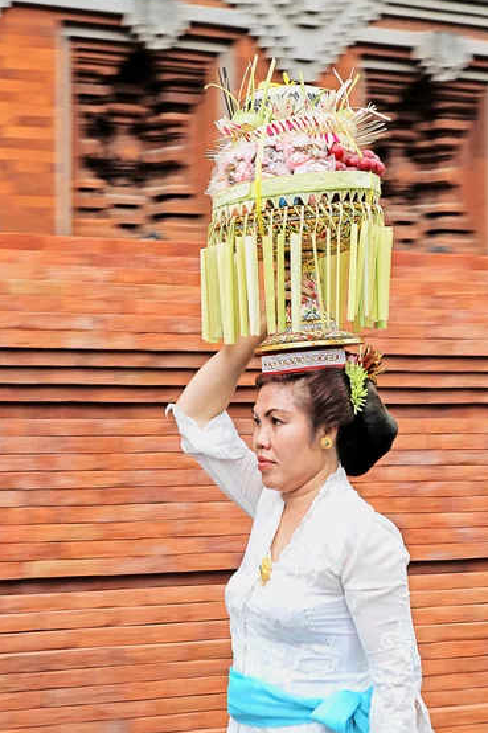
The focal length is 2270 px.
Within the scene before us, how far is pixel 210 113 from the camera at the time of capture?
7587 mm

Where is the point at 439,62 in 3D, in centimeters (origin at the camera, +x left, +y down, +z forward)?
(-71, -109, 819)

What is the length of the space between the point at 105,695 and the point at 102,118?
1892mm

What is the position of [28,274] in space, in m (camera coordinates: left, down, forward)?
(0.64, -0.27, 6.71)

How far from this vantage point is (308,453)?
449 cm

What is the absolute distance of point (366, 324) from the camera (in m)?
4.74

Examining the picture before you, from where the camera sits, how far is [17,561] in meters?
6.66

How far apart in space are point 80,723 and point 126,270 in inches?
54.7

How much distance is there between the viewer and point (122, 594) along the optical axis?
6.93 meters

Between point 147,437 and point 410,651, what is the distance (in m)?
2.97

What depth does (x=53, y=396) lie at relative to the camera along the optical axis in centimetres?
684

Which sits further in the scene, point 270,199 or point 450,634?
point 450,634

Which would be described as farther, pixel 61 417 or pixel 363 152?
pixel 61 417

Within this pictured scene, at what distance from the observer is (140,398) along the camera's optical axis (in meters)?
7.08

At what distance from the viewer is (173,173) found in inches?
299

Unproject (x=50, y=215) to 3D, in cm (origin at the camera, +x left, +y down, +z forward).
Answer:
(60, -47, 710)

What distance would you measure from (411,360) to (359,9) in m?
1.23

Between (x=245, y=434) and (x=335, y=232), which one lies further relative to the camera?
(x=245, y=434)

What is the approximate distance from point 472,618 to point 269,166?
12.3 feet

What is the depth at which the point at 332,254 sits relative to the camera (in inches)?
183

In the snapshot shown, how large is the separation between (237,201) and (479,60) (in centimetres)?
417
